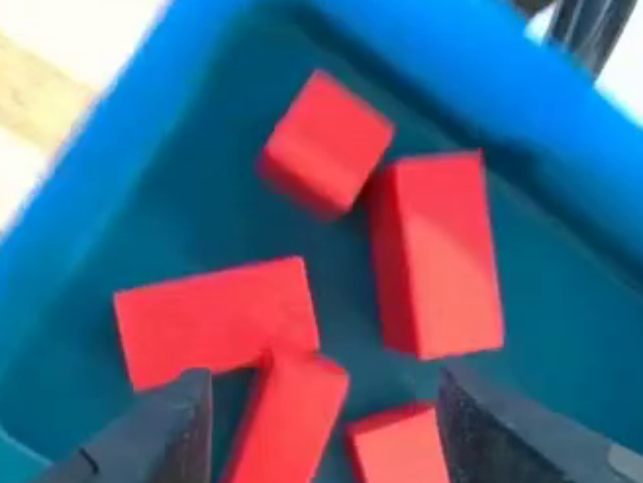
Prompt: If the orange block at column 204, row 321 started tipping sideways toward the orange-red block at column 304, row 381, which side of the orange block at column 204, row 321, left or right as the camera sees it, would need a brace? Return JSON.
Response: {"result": "right"}

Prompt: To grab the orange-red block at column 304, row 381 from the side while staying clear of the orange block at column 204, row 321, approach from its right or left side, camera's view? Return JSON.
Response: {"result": "right"}

